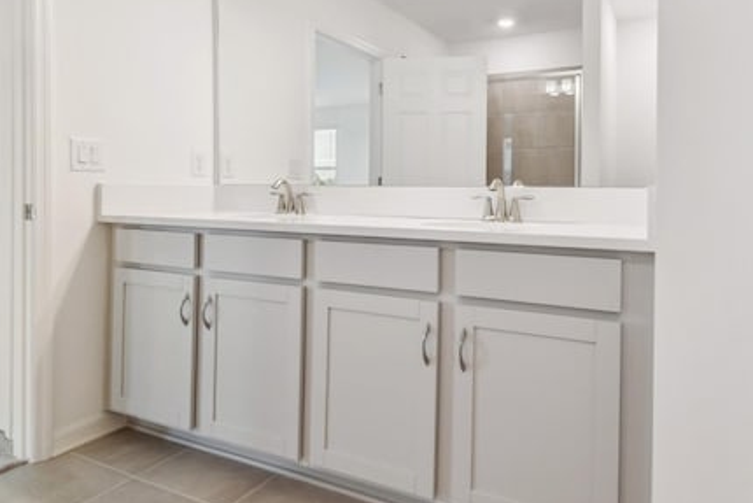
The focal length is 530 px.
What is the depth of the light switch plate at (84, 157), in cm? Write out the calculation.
Endpoints: (86, 138), (86, 172)
True size ~ 12.7 cm
Apparent size = 172 - 138 = 34 px
Depth = focal length * true size / apparent size = 530 * 12.7 / 34 = 198.0 cm
